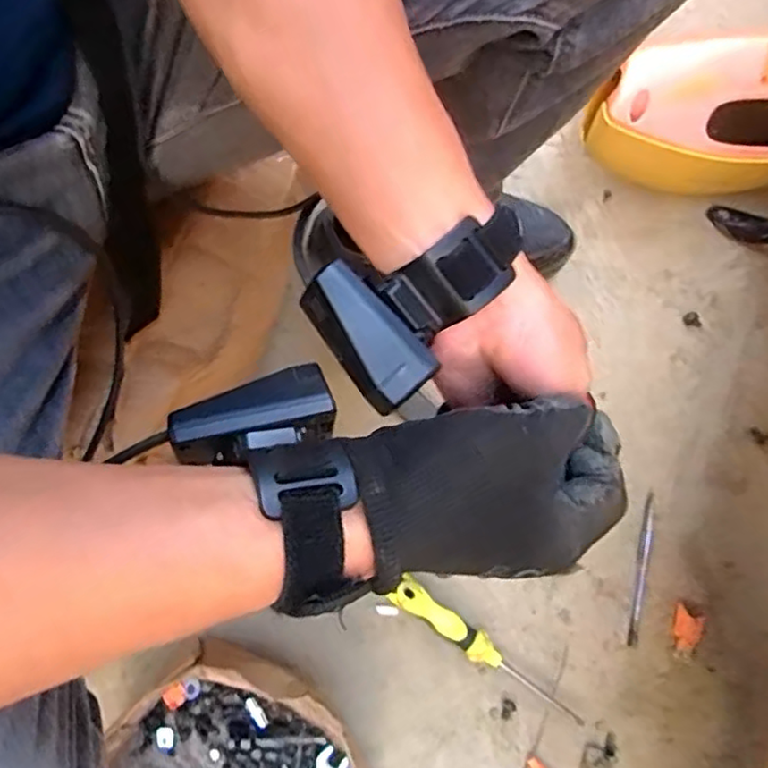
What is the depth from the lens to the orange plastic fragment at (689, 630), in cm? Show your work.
Edge pixels: (687, 603), (682, 653)
True span across the view ~ 4.6 cm
Span in pixels = sqrt((687 - 682)**2 + (653 - 603)**2) = 50 px
Focal length ~ 640 px
Depth = focal length * true span / span in pixels = 640 * 4.6 / 50 = 58.9 cm
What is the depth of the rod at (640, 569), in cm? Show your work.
Edge pixels: (652, 492), (631, 647)
True span across the view ~ 14.5 cm
Span in pixels = sqrt((652 - 631)**2 + (647 - 492)**2) = 156 px
Depth = focal length * true span / span in pixels = 640 * 14.5 / 156 = 59.5 cm
